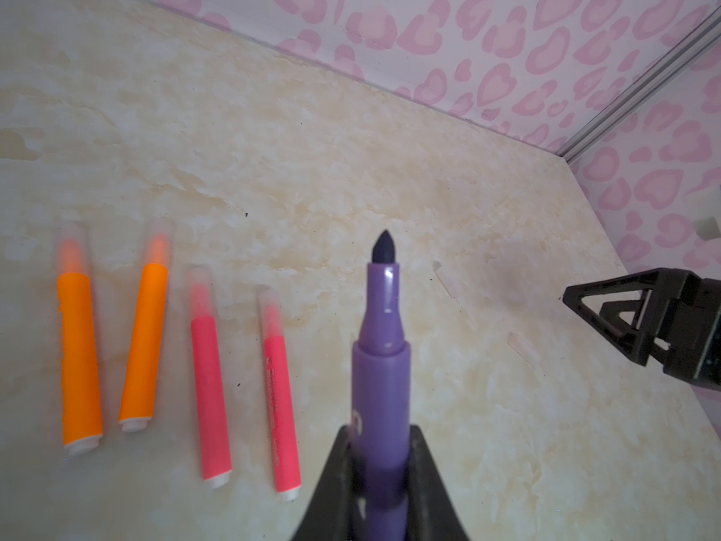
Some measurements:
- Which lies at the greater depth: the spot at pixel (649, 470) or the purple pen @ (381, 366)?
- the spot at pixel (649, 470)
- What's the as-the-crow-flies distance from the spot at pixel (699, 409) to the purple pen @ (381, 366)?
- approx. 68.1 centimeters
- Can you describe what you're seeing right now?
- I see a purple marker upright in my gripper above a beige marbled surface, with two orange and two pinkish-red capped markers lying on the left, another black gripper on the right, and a wall covered in pink hearts behind.
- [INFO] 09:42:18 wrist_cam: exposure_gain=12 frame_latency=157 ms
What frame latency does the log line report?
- The log line reports a frame latency of 157 ms.
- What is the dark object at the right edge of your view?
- It looks like a black robotic gripper with pointed, open-framed fingers.
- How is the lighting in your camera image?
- Fairly dim and soft
